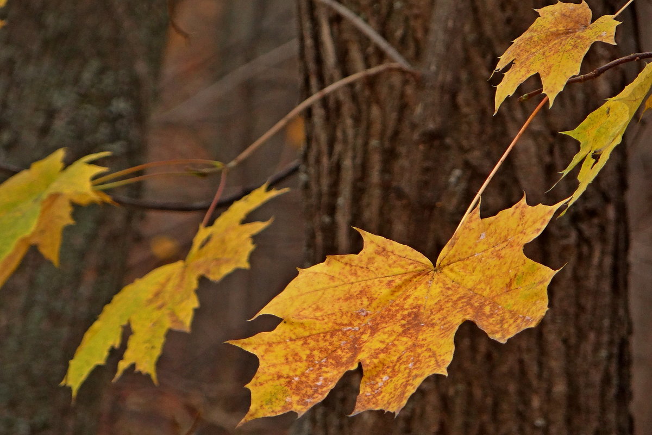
1. Estimate the slender brown stick seen at 206,204's real width, not how big it looks in the image. Use a full sentence.
A gripper closing on the slender brown stick seen at 206,204 needs an opening of about 3 mm.
2. Give me the depth of the slender brown stick seen at 206,204. Use a full sentence.
Looking through the camera, the slender brown stick seen at 206,204 is about 395 mm away.
